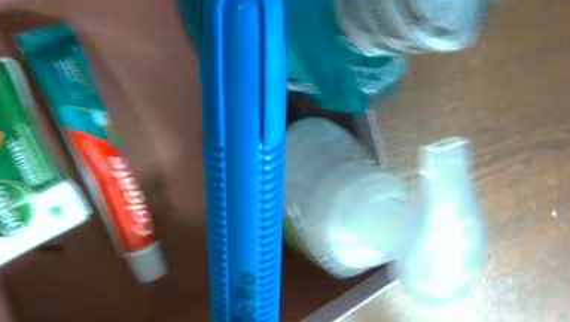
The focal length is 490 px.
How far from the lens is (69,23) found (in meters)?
0.24

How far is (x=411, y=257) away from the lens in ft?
0.54

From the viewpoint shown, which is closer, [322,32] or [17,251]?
[322,32]

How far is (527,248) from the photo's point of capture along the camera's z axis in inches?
18.06

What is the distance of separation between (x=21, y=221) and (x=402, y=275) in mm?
175

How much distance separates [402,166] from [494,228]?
0.416 feet

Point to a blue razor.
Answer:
(243, 172)

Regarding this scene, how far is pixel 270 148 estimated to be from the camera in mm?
63

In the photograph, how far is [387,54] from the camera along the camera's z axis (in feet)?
0.50

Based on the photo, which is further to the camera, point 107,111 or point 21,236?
point 107,111

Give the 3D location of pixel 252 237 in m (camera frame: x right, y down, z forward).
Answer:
(-0.005, 0.011, 0.066)

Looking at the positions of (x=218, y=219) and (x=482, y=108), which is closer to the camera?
(x=218, y=219)

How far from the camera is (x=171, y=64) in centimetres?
27.2

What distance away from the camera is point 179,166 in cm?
28.5

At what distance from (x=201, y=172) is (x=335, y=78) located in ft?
0.47

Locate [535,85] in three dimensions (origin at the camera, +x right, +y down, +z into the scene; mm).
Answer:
(208, -62, 421)

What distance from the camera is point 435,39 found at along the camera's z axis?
5.13 inches

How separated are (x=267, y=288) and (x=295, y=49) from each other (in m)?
0.12
